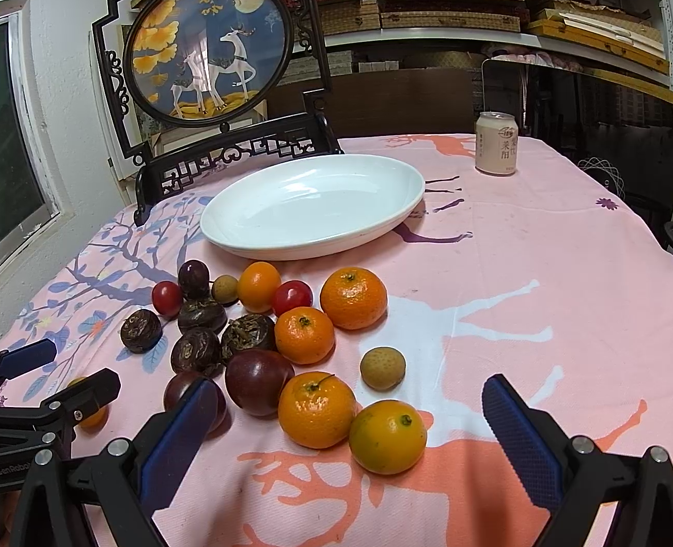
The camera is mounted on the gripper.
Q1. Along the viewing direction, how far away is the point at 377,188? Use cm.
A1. The point at 377,188 sits about 39.1cm away.

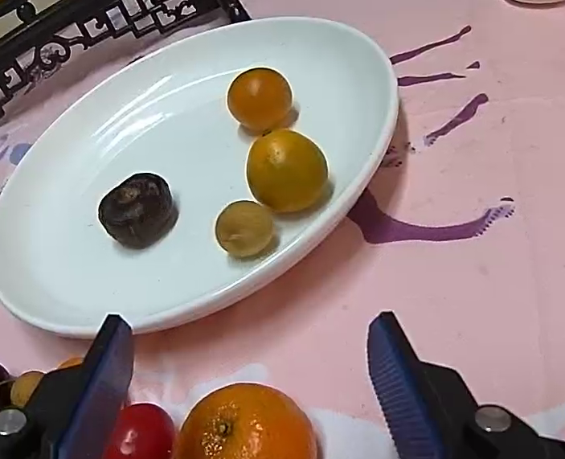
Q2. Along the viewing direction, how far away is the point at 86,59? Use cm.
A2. The point at 86,59 sits about 52.3cm away.

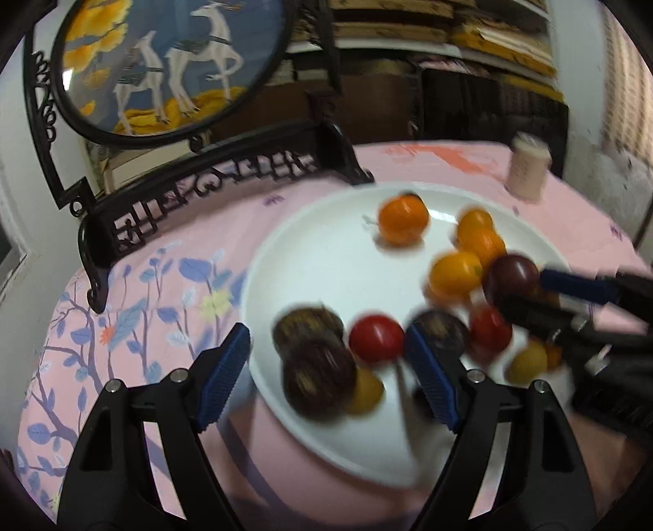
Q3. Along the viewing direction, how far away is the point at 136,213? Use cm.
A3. The point at 136,213 sits about 24.5cm away.

